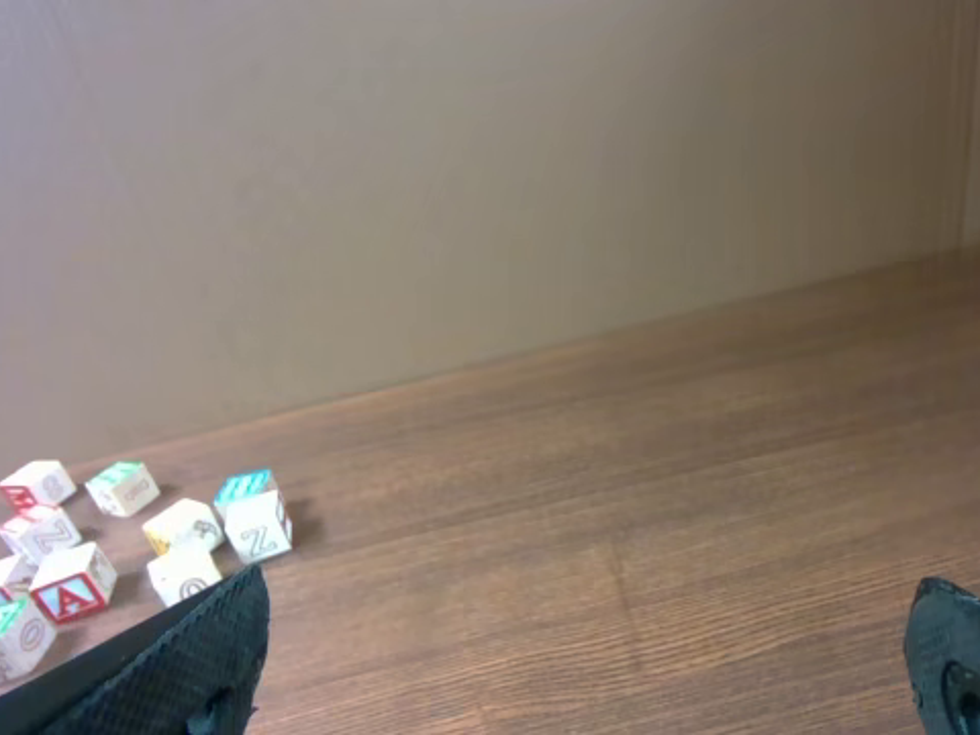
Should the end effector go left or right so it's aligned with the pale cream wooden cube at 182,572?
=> Left
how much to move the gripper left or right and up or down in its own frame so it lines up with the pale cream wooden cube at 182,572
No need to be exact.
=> Left by 0.24 metres and down by 0.19 metres
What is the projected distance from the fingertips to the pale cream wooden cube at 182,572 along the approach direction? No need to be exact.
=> ~0.22 metres
